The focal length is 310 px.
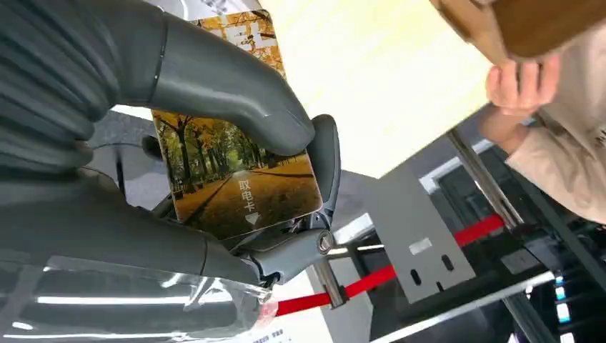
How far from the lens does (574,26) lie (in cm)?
11.6

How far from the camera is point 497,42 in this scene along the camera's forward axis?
12.0cm

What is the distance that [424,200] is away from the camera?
1003mm

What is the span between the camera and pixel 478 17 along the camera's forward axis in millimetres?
120
